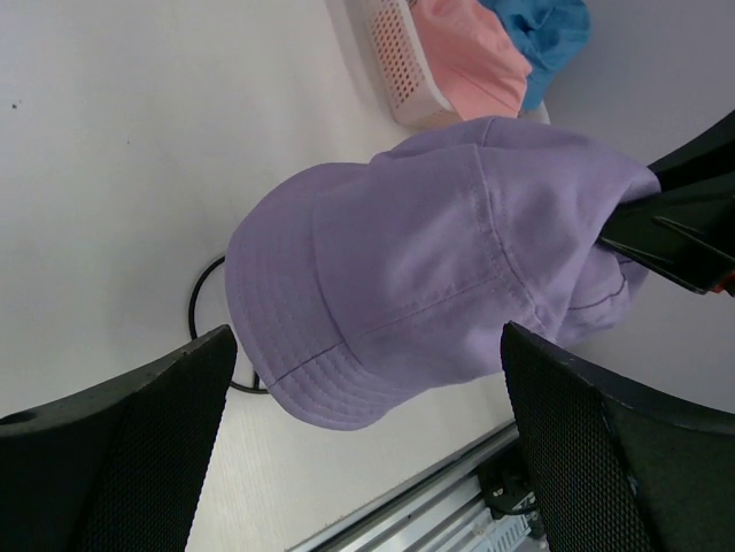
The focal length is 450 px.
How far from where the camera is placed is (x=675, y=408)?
78 mm

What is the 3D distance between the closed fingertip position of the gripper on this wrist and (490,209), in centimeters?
8.0

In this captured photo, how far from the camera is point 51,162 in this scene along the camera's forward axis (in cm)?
36.2

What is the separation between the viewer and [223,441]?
0.387m

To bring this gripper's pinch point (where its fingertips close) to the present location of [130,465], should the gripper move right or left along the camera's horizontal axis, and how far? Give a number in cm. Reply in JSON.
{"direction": "left", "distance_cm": 4.4}

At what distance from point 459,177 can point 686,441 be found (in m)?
0.147

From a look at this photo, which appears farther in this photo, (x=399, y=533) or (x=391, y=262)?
(x=399, y=533)

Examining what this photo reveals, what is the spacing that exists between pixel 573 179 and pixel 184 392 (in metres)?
0.172

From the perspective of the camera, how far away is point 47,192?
1.160 feet

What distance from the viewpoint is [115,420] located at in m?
0.080

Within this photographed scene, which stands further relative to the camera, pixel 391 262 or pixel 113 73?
pixel 113 73

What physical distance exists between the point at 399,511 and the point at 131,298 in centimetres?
34.9

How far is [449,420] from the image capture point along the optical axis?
1.895ft

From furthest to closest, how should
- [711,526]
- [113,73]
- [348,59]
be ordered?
[348,59], [113,73], [711,526]

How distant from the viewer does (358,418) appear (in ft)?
0.778

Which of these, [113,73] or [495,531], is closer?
[113,73]

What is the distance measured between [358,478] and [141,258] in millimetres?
303

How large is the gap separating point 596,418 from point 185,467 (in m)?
0.094

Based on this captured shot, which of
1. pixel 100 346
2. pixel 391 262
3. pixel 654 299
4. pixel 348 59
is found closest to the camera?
pixel 391 262

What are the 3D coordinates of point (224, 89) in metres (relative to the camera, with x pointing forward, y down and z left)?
(0.493, -0.211, 0.162)

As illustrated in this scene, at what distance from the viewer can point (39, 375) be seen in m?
0.318

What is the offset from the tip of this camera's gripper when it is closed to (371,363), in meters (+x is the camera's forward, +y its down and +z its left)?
(0.064, 0.022, -0.002)

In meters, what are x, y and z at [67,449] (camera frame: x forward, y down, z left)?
(0.067, 0.026, 0.046)

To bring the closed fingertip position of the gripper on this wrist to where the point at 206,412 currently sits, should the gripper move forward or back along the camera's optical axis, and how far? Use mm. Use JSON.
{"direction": "back", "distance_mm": 27}

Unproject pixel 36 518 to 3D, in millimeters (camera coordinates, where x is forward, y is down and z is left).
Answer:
(64, 34, 48)

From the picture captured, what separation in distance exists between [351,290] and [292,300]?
3.5cm

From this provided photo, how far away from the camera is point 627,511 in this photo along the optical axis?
0.249 feet
